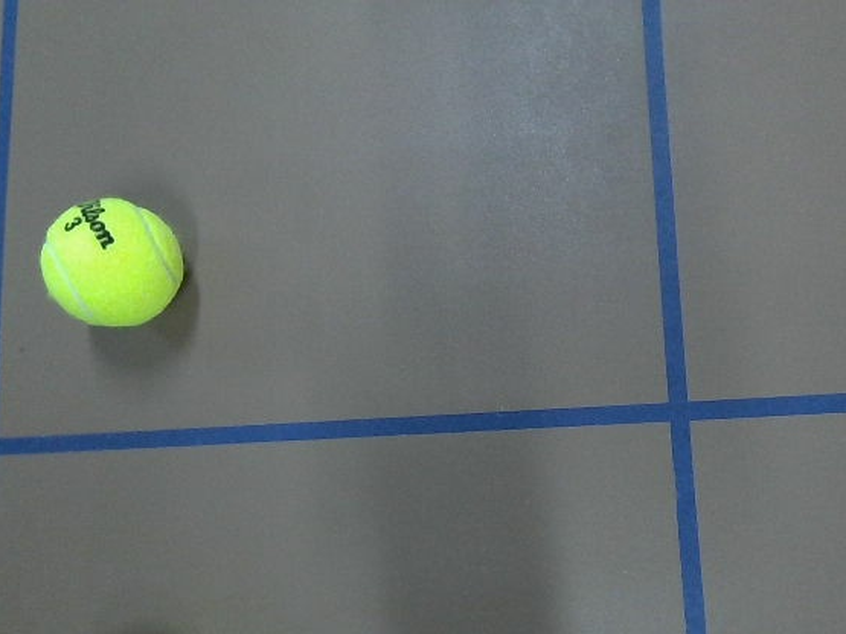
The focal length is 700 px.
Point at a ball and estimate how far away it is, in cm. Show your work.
Position in the image: (112, 267)
Edge pixels: (112, 198), (112, 325)
Size in the image = 325 − 198 = 127 px
True size ≈ 6.8 cm
Distance = focal length × true size ÷ size in the image = 700 × 6.8 ÷ 127 = 37.5 cm
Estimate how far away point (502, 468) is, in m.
0.384
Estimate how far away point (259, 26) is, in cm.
42.8
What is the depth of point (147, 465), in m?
0.411
